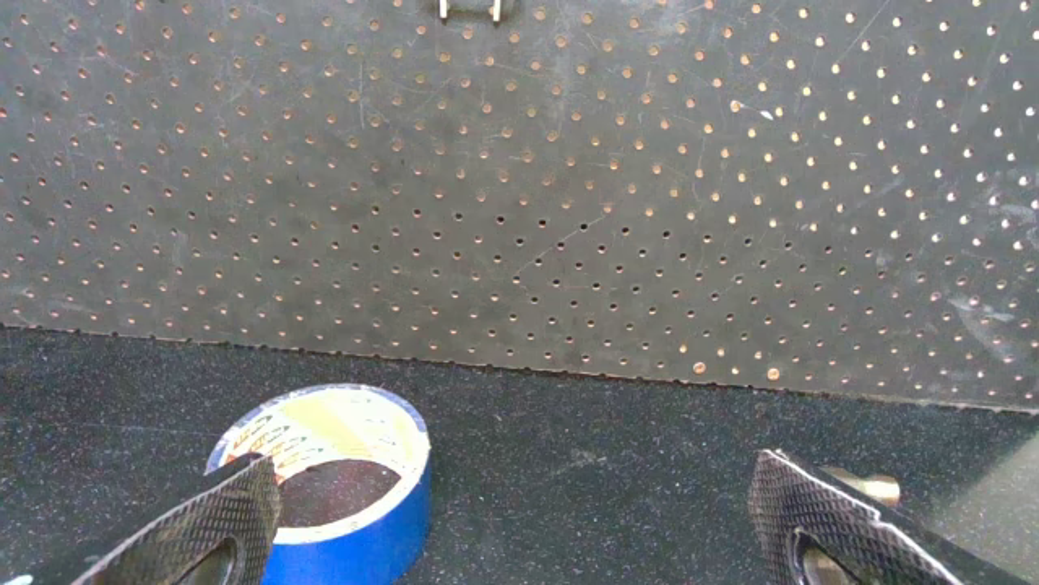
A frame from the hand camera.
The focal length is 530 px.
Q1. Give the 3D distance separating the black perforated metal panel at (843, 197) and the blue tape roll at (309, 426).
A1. 13.0 inches

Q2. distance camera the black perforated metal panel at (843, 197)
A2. 12.5 inches

